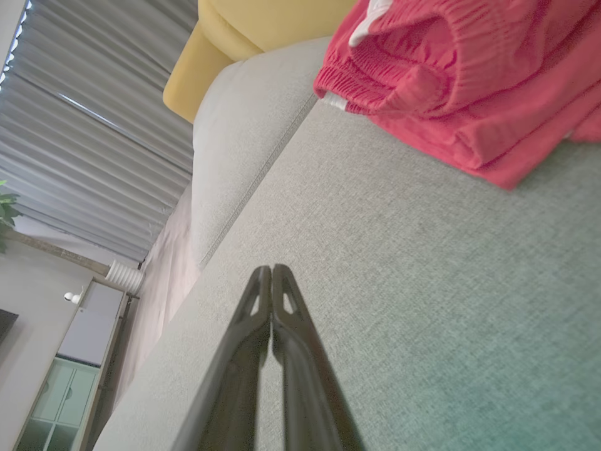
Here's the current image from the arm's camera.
Seen from the camera, point x=43, y=160 lies further off than point x=107, y=408 by about 1.08 m.
Along the optical axis, point x=170, y=62 is offset behind point x=111, y=343 by 0.84 m.
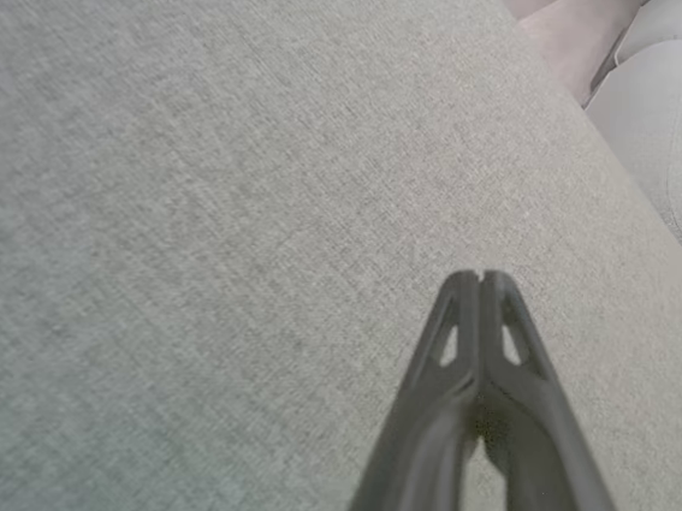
Seen from the camera, point x=620, y=284 lies further off than point x=430, y=380 by about 0.19 m.
Along the optical axis, point x=148, y=125 is offset behind point x=167, y=362 by 0.02 m.
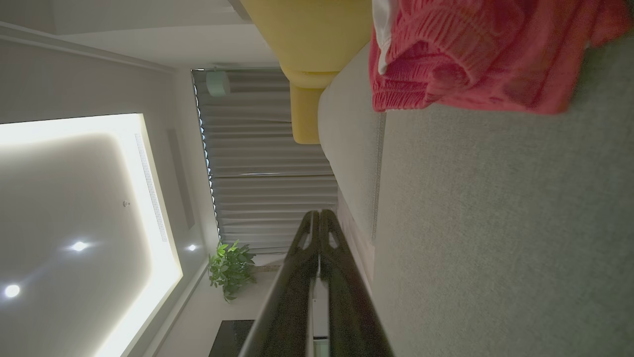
Seen from the camera, point x=262, y=254 lies further off than point x=187, y=323 by about 1.32 m.
Along the optical axis, point x=120, y=58 is offset behind point x=58, y=80 by 0.49 m.
